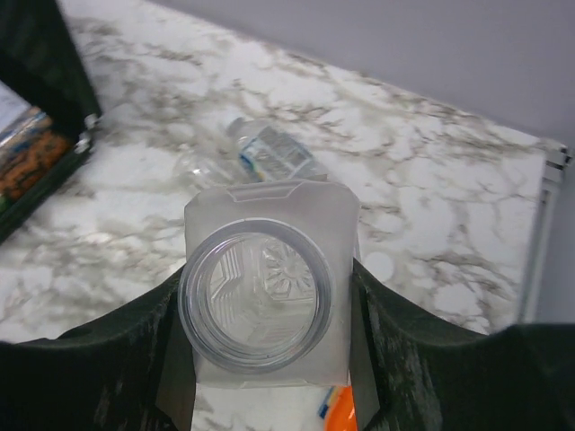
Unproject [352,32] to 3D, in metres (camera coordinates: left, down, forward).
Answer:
(-0.086, -0.254, 0.482)

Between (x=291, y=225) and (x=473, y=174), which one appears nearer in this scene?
(x=291, y=225)

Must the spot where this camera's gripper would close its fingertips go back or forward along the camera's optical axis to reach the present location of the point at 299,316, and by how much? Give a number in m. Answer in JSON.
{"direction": "back", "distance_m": 0.022}

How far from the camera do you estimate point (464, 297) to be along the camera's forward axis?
1.426 ft

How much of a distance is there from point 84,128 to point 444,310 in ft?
1.687

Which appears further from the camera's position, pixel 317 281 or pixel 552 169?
pixel 552 169

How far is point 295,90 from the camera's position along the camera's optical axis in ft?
1.731

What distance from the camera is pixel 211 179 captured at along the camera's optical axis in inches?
18.93

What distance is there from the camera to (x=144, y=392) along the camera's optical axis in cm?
7.7

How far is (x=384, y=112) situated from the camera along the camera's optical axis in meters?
0.517

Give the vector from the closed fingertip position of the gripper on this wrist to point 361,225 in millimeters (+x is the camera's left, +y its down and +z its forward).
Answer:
(-100, -9, 314)

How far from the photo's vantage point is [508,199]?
476 mm

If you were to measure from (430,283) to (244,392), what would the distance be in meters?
0.259

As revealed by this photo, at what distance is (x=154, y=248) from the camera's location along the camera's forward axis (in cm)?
45.0

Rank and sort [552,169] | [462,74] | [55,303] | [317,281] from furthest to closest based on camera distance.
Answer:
[552,169] > [462,74] > [55,303] > [317,281]

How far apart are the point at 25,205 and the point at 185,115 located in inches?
9.30

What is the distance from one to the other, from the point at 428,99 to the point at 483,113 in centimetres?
8.3

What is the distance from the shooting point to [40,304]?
427 mm

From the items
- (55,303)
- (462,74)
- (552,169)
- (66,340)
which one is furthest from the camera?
(552,169)

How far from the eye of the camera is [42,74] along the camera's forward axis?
463 millimetres

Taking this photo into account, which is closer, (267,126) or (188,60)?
(267,126)

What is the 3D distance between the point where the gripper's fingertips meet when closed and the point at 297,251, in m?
0.026

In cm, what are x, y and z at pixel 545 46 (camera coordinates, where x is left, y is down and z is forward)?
(-29.0, -19.4, 39.5)

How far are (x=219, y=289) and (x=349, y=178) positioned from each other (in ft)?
1.243

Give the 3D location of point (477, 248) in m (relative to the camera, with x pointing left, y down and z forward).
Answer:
(-0.243, 0.040, 0.455)

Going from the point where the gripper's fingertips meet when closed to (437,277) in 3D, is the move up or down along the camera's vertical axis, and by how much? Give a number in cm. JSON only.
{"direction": "down", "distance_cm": 5.6}

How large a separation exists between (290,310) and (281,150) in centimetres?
31.6
